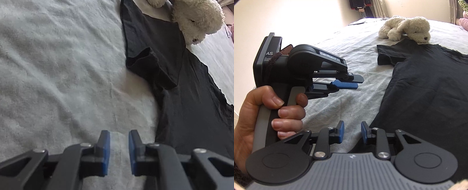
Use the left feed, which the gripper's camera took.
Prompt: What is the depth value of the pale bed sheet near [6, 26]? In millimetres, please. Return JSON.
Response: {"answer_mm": 154}

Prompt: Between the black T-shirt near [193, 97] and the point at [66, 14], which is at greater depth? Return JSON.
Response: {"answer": "black T-shirt near [193, 97]"}

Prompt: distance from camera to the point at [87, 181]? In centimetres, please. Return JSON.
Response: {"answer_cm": 15.3}

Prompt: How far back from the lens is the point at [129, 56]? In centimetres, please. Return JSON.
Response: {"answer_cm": 26.7}

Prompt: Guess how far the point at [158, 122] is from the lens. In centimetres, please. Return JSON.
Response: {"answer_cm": 24.9}

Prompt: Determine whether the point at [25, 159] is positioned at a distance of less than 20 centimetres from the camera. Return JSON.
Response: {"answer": true}

